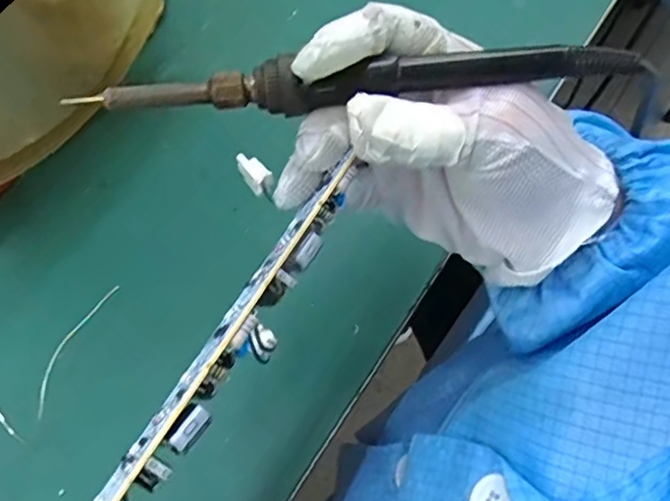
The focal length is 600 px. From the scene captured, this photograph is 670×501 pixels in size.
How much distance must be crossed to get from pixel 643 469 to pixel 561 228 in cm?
9.0

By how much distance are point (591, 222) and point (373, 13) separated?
4.46 inches

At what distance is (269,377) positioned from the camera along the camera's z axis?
11.99 inches

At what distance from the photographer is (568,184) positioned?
8.86 inches

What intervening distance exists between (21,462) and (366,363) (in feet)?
0.573

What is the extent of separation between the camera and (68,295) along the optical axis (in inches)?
13.13

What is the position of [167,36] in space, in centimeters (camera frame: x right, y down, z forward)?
(-11.4, -14.6, 40.4)

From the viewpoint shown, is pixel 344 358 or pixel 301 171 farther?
pixel 344 358

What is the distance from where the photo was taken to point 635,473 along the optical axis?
201 millimetres

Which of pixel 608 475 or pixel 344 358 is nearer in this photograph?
pixel 608 475

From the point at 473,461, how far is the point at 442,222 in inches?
3.95

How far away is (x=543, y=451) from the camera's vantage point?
0.222 metres

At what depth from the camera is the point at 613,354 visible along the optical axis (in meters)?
0.210

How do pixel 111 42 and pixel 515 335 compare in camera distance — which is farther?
pixel 111 42

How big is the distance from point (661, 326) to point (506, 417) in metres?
0.070

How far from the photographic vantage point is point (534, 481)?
0.725ft

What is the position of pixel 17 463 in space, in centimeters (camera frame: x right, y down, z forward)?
(-15.3, 10.3, 28.7)

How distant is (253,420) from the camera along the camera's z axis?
0.299m

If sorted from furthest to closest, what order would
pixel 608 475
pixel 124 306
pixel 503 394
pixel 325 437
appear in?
pixel 124 306
pixel 325 437
pixel 503 394
pixel 608 475

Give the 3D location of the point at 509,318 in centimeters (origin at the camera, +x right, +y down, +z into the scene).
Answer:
(7.8, 3.1, 26.6)

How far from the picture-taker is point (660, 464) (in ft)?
0.641

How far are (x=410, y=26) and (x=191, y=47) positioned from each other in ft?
0.749

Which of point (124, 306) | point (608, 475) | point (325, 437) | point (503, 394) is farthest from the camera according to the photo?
point (124, 306)
